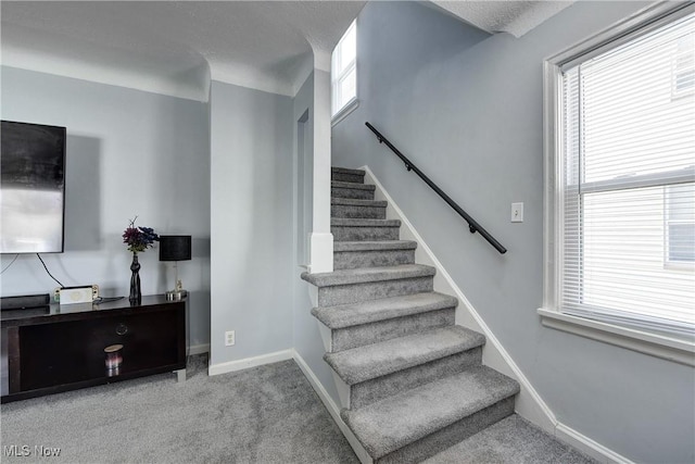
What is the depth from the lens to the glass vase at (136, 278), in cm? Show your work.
Opposite edges: (135, 252), (135, 304)
True span across the view ~ 40.1 cm
Apparent span = 304 - 252 = 52 px
Focal length ~ 290 px
Depth = focal length * true span / apparent span = 290 * 40.1 / 52 = 223.6 cm
